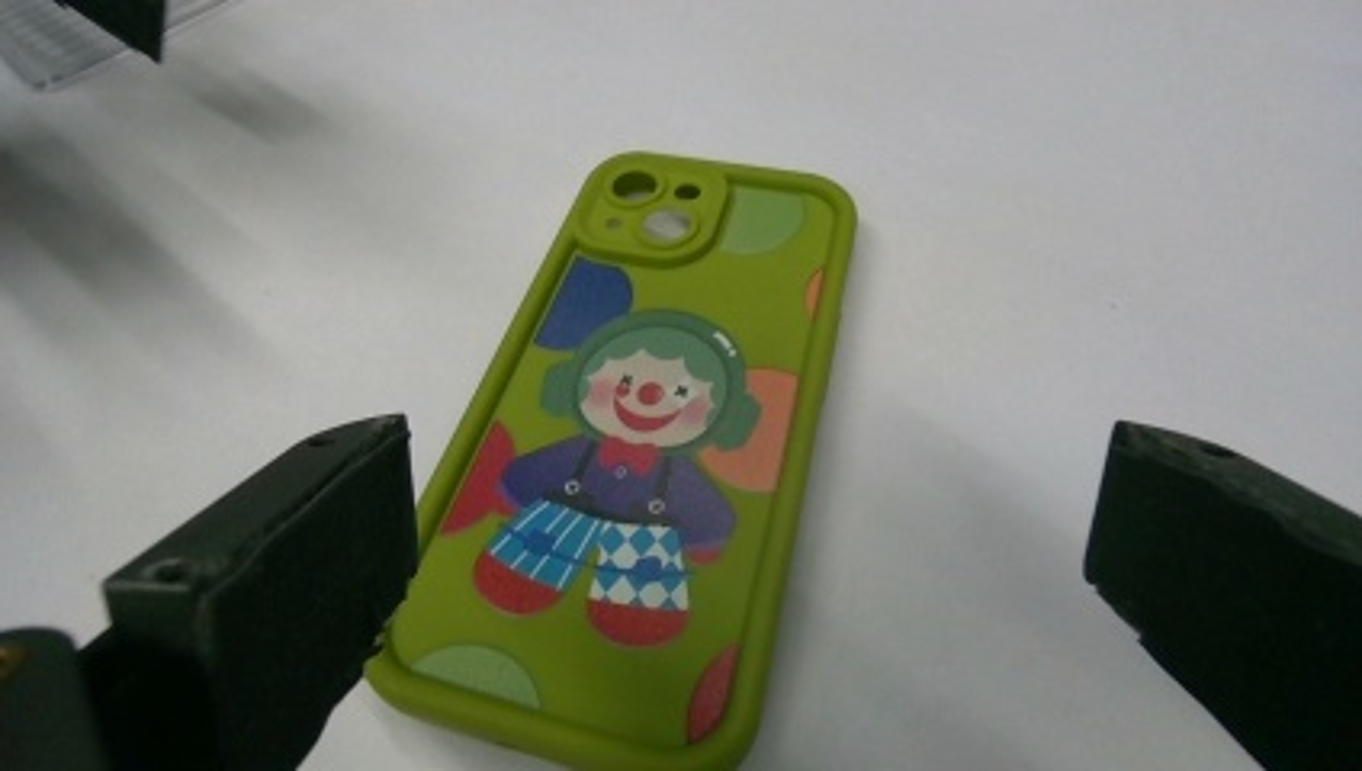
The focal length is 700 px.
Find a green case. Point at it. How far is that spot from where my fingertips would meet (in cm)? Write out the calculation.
Where the fingertips would meet: pixel (735, 425), depth ≈ 11.2 cm
Green case: pixel (579, 644), depth ≈ 12.7 cm
Ahead = object depth - fingertip depth = 12.7 - 11.2 = 1.5 cm
Right of the fingertips ≈ -2.7 cm
Down from the fingertips ≈ 4.1 cm
Distance = √(ahead² + right² + down²) = √(1.5² + (-2.7)² + 4.1²) = 5.1 cm
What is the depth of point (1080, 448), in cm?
15.1
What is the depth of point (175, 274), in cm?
20.4
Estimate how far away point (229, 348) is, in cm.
18.6
